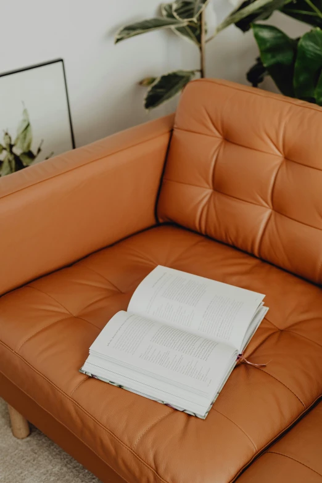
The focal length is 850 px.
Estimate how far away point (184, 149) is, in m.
1.787
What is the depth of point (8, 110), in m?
1.961
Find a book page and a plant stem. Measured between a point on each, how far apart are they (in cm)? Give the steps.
Book page: pixel (165, 353), depth ≈ 145.4 cm
Plant stem: pixel (202, 45), depth ≈ 207.5 cm
Difference in the image plane ≈ 68.0 cm
Depth difference = 207.5 - 145.4 = 62.1 cm
Total distance = sqrt(difference in the image plane^2 + depth difference^2) = sqrt(68.0^2 + 62.1^2) = 92.1 cm
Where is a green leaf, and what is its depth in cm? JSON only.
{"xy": [277, 55], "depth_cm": 187.7}
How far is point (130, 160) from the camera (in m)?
1.764
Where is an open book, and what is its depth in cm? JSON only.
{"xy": [176, 340], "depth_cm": 147.4}
